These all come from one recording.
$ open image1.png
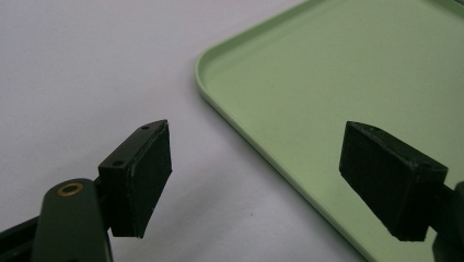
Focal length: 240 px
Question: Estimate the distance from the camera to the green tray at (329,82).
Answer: 21.4 centimetres

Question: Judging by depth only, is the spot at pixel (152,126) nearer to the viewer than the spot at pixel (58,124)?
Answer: yes

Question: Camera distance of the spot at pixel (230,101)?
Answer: 18.3 centimetres

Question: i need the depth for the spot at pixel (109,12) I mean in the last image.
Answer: 21.2 centimetres

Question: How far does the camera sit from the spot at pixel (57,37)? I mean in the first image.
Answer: 18.7 centimetres

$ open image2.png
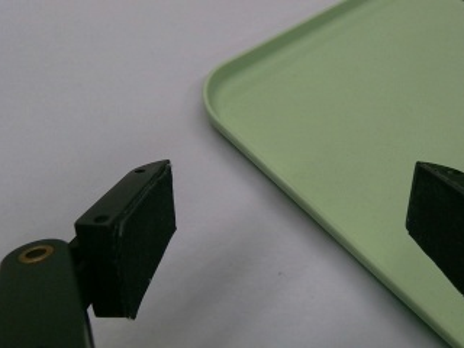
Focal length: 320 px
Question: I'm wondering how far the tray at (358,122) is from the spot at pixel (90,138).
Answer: 16.2 centimetres

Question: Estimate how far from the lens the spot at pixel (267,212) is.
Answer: 16.6 centimetres

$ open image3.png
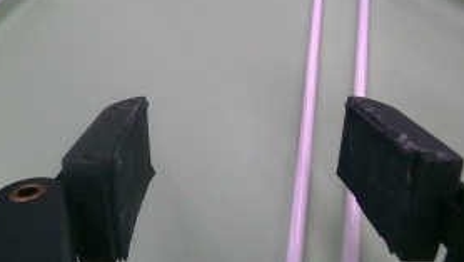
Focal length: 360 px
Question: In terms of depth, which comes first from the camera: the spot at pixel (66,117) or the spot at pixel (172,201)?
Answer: the spot at pixel (172,201)

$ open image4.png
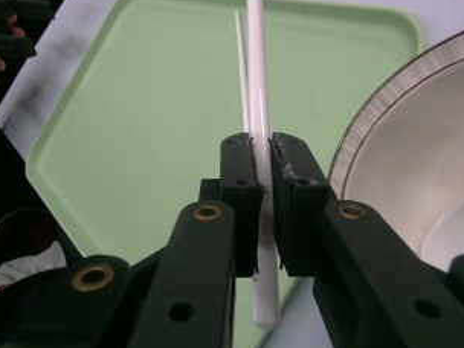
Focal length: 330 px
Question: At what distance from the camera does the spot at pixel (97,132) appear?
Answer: 36.9 centimetres

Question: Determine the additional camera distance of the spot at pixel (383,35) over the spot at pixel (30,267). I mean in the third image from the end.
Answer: 18.8 centimetres

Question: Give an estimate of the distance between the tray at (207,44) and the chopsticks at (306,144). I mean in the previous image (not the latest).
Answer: 8.5 centimetres

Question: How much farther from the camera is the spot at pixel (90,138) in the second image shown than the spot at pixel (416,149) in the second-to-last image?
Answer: 10.3 centimetres

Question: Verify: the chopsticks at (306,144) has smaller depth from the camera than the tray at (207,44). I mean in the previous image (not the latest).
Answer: yes

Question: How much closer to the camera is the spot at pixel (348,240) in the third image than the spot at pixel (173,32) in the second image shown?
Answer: 8.9 centimetres

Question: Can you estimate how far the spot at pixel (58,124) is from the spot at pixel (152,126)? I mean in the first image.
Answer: 10.3 centimetres

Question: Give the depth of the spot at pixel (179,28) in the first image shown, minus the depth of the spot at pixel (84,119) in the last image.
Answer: -17.5 centimetres

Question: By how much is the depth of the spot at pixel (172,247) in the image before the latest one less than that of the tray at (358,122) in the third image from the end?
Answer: 3.1 centimetres

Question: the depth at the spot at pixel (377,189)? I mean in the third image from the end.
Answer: 17.5 centimetres

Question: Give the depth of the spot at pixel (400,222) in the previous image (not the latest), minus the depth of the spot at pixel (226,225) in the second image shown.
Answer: -7.9 centimetres

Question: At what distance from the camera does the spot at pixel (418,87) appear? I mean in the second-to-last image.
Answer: 15.9 centimetres

